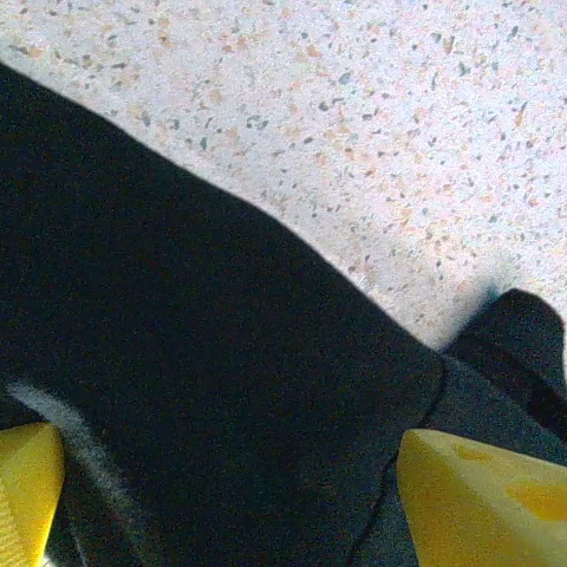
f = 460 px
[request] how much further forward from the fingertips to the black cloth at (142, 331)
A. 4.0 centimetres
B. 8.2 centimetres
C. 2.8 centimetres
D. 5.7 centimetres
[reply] A. 4.0 centimetres
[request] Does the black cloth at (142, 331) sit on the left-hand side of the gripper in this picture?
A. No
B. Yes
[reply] B. Yes
